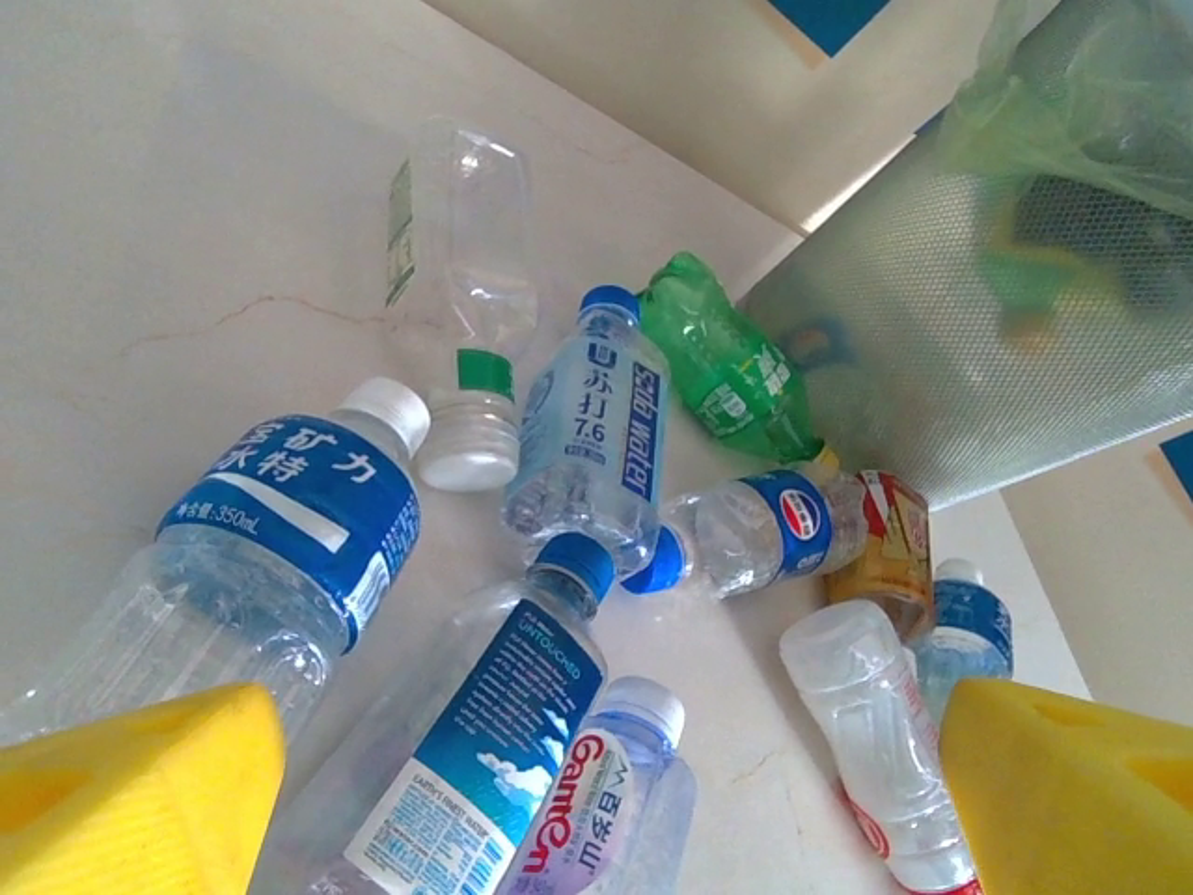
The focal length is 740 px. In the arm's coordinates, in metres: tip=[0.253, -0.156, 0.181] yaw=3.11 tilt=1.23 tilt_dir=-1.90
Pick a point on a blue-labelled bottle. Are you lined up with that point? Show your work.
Blue-labelled bottle: at (589, 470)
Where the gripper would land if lowered straight down: (279, 852)
Error right in the picture ≈ 0.080 m
Error up in the picture ≈ 0.138 m
Picture right, in the arm's axes = (cos(yaw), sin(yaw)) = (cos(3.11), sin(3.11)) = (-1.000, 0.032)
Picture up, in the arm's axes = (-sin(yaw), cos(yaw)) = (-0.032, -1.000)
Move = error right × picture right + error up × picture up = 0.080 × (-1.000, 0.032) + 0.138 × (-0.032, -1.000) = (-0.084, -0.135) m
New position = tip + move = (0.253, -0.156) + (-0.084, -0.135) = (0.169, -0.291) m
Distance to move = √((-0.084)² + (-0.135)²) = 0.159 m
Lined up (within 0.02 m)? 0.159 ≥ 0.02, so no
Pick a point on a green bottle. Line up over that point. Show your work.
Green bottle: at (735, 381)
Where the gripper would land if lowered straight down: (279, 852)
Error right in the picture ≈ 0.184 m
Error up in the picture ≈ 0.251 m
Picture right, in the arm's axes = (cos(yaw), sin(yaw)) = (cos(3.11), sin(3.11)) = (-1.000, 0.032)
Picture up, in the arm's axes = (-sin(yaw), cos(yaw)) = (-0.032, -1.000)
Move = error right × picture right + error up × picture up = 0.184 × (-1.000, 0.032) + 0.251 × (-0.032, -1.000) = (-0.192, -0.245) m
New position = tip + move = (0.253, -0.156) + (-0.192, -0.245) = (0.061, -0.401) m
Distance to move = √((-0.192)² + (-0.245)²) = 0.311 m
Lined up already (within 0.02 m)? 0.311 ≥ 0.02, so no
